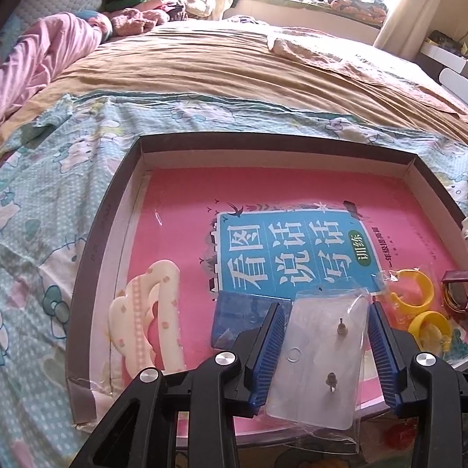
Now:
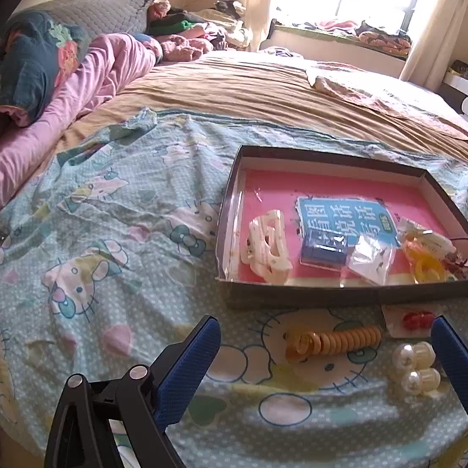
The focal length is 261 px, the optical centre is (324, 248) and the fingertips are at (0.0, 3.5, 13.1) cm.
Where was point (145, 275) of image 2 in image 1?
[22, 374]
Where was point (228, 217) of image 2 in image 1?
[99, 271]
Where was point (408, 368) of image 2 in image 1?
out of view
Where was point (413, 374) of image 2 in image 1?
out of view
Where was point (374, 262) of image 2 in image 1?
[332, 334]
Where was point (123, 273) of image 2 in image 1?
[5, 365]
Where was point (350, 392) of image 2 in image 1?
out of view
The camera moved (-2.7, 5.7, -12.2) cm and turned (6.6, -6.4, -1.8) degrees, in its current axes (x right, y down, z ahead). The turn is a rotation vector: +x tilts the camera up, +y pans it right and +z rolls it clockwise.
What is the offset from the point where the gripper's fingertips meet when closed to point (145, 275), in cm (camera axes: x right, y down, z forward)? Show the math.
Same point in image 1: (22, 374)
Lens distortion: too large to triangulate
Depth by eye ≈ 19.5 cm
Right of the camera ≈ -16.2 cm
Down from the camera ≈ 2.5 cm
Offset = (right, down, depth) − fingertips = (-16.2, 2.5, 19.5) − (0.0, 3.5, 13.1) = (-16.2, -1.0, 6.4) cm
Would closing now pinch that exact spot? no
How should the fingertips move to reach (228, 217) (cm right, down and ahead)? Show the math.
Same point in image 1: (99, 271)
Lens distortion: too large to triangulate
Depth by eye ≈ 24.4 cm
Right of the camera ≈ -9.5 cm
Down from the camera ≈ -3.0 cm
Offset = (right, down, depth) − fingertips = (-9.5, -3.0, 24.4) − (0.0, 3.5, 13.1) = (-9.5, -6.5, 11.3) cm
Would closing now pinch that exact spot? no
